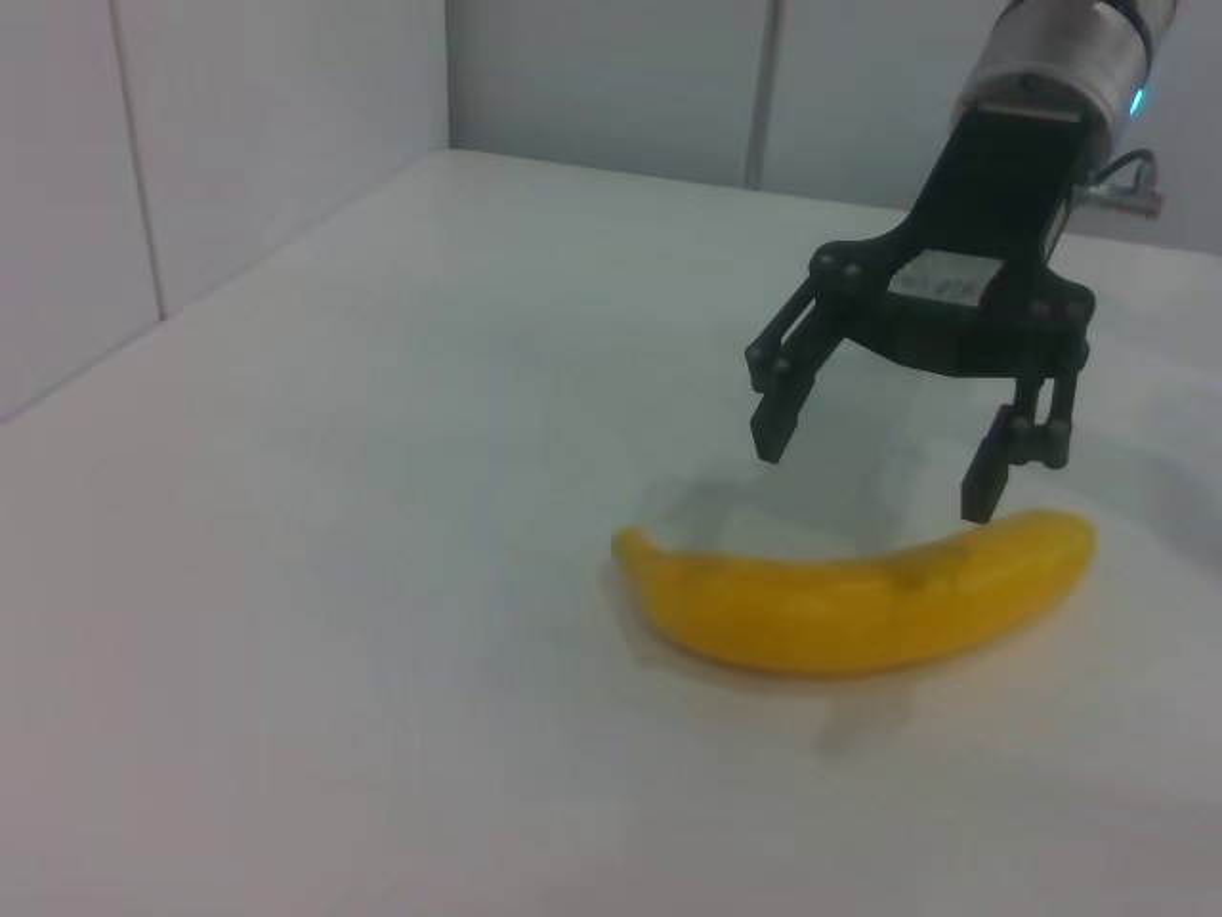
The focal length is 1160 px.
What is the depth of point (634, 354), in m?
0.593
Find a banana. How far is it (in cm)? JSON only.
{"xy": [860, 608], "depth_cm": 39.5}
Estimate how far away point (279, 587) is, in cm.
42.2
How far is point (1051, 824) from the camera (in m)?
0.352
